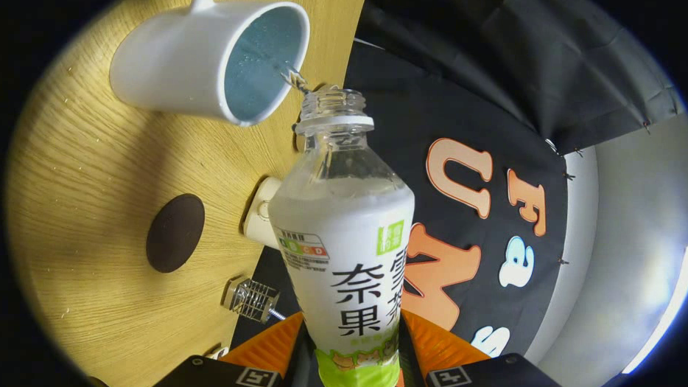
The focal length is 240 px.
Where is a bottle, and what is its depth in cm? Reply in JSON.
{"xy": [341, 206], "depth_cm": 7.3}
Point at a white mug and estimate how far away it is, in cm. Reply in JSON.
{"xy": [200, 60], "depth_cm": 4.5}
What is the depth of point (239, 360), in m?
0.08
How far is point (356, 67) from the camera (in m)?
0.80
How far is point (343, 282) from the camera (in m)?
0.08
